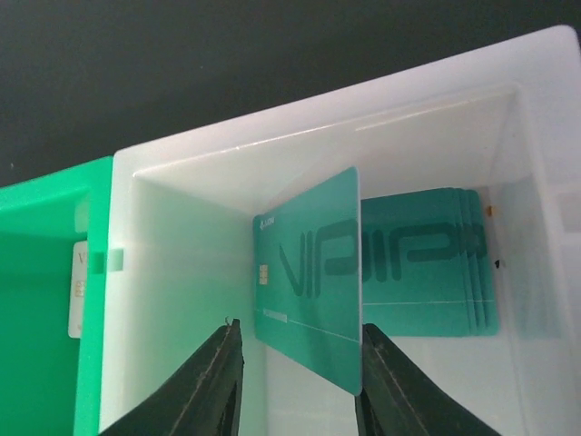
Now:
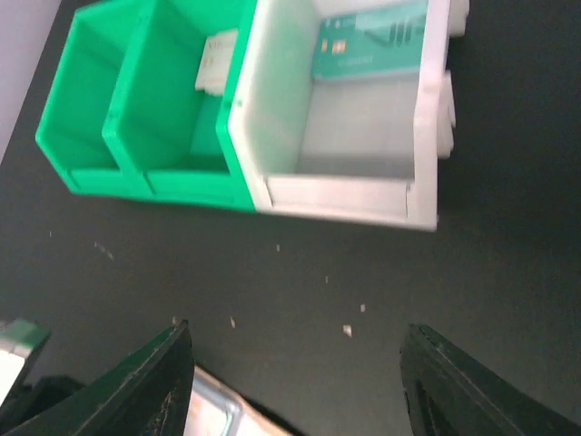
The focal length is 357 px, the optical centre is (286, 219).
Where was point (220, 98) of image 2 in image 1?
hidden
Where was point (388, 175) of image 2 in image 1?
out of view
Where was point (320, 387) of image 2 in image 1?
out of view
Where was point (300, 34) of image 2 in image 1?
[219, 287]
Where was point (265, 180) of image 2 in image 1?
out of view
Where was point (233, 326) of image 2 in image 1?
out of view
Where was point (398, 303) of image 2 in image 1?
out of view
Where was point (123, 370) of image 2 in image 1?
on the gripper
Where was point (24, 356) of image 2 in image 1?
out of view
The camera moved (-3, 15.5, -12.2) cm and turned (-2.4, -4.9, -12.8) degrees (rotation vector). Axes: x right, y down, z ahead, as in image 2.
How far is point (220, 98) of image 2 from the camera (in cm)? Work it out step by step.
Same point in image 1: hidden, so can't triangulate
Depth ≈ 33.8 cm
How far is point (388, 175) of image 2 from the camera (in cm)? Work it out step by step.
Same point in image 1: out of view, so can't triangulate
Depth ≈ 24.4 cm
